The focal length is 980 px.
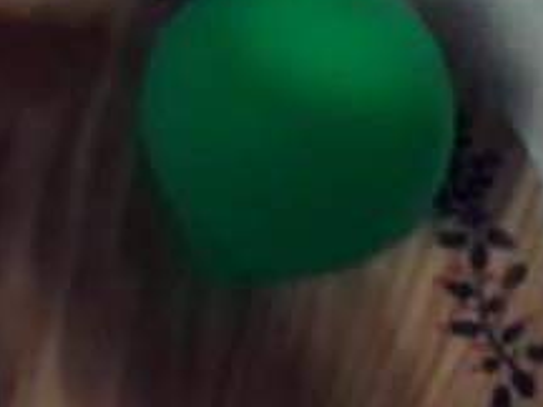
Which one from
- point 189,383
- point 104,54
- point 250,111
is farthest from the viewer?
point 189,383

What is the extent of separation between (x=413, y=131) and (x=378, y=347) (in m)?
0.089

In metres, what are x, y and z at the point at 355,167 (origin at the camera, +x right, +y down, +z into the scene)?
(0.015, -0.007, 0.177)

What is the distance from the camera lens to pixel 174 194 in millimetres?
189

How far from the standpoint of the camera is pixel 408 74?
17.8 centimetres

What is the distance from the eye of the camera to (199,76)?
0.178 metres

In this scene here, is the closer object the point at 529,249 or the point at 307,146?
the point at 307,146

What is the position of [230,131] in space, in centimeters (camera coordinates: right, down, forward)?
(-0.7, -1.3, 17.7)

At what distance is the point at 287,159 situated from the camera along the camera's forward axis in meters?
0.177

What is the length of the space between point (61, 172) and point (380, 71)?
104mm

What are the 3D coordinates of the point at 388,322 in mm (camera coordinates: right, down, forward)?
(30, 31, 249)

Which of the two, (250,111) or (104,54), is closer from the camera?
(250,111)

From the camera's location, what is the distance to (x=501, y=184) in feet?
0.768

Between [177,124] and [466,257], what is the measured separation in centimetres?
9.2

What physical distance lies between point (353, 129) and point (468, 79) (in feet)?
0.225

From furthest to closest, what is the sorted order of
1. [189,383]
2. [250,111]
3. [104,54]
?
[189,383]
[104,54]
[250,111]

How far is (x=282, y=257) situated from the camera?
0.617 ft

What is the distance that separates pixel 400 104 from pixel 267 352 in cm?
10.0

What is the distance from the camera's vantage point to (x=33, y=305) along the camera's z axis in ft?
0.842

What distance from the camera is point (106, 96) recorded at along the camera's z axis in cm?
23.9

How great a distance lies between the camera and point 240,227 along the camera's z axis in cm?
18.5

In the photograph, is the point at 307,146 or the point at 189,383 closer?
the point at 307,146
